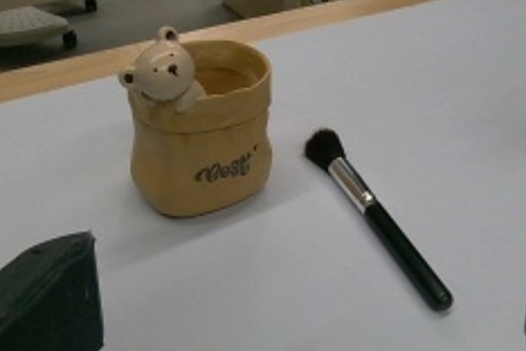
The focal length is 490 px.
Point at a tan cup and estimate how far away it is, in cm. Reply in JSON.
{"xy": [201, 156], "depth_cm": 26.0}
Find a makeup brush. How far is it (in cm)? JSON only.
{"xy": [324, 145], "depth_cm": 32.2}
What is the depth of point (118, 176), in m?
0.317
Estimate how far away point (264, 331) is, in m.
0.235
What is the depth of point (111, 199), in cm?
30.1
